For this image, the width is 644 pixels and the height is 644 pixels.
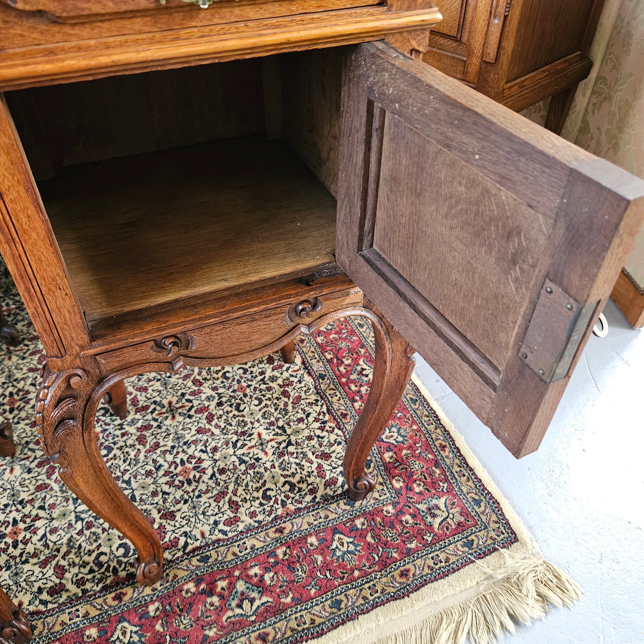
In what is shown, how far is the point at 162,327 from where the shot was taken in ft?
2.31

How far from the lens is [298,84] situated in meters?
1.00

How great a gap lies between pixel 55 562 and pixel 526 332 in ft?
3.36

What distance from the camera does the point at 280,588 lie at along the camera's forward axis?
1.04 metres

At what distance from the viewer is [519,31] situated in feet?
3.92

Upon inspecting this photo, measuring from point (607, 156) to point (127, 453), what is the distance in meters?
1.60

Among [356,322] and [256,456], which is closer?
[256,456]

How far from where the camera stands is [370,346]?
1.55 metres

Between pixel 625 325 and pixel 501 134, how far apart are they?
144 cm

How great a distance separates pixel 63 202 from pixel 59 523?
0.65 meters

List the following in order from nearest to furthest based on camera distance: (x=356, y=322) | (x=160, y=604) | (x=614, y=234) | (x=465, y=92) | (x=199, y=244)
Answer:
1. (x=614, y=234)
2. (x=465, y=92)
3. (x=199, y=244)
4. (x=160, y=604)
5. (x=356, y=322)

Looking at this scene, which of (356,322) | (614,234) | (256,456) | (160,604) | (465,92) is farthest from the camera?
(356,322)

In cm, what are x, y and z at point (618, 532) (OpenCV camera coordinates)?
(62, 44, 115)

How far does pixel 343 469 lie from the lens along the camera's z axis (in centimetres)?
116

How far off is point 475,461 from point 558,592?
0.31 m

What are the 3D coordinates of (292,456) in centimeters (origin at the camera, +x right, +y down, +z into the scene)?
(-7, 31, 126)

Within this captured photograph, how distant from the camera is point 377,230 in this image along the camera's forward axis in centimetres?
68

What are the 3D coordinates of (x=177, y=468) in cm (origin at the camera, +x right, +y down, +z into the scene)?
(-32, 33, 124)

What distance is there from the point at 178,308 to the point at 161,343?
51 millimetres

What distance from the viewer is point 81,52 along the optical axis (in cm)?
49

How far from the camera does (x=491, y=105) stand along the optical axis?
1.53 feet

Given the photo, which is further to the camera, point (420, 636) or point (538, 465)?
point (538, 465)

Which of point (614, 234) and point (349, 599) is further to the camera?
point (349, 599)
